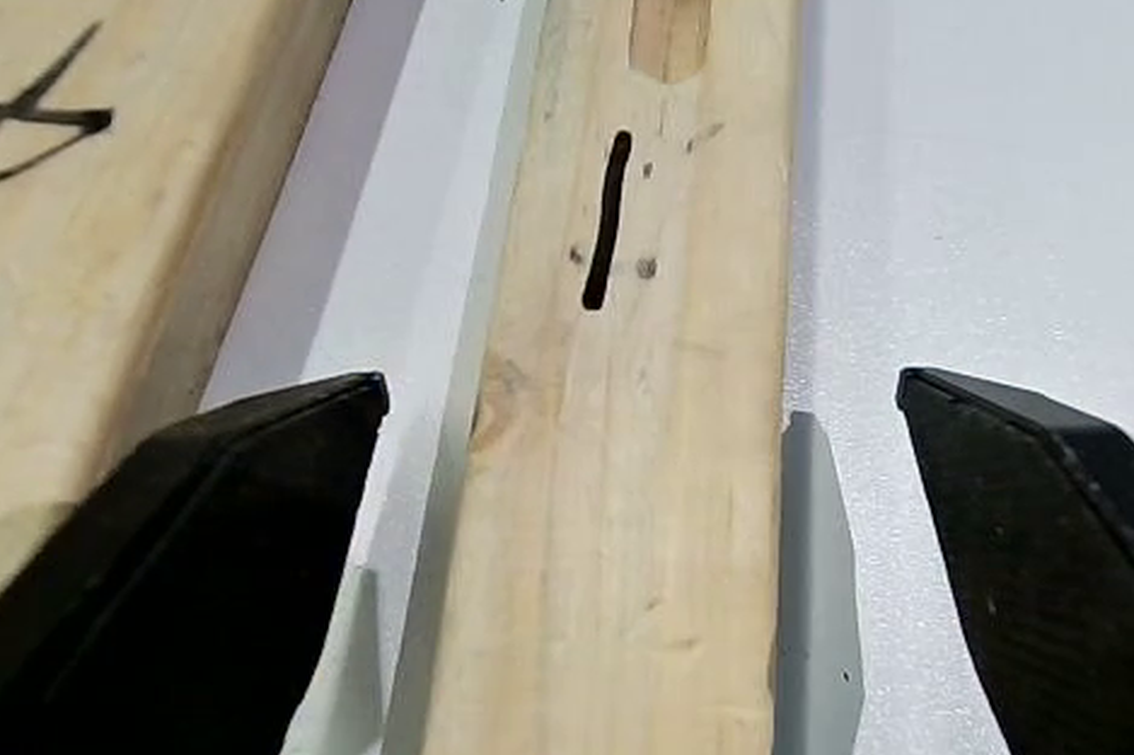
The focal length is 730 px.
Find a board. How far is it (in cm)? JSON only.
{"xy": [596, 741], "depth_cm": 8.1}
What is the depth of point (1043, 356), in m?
0.123
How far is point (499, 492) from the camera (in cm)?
8.3
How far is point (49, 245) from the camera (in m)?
0.096
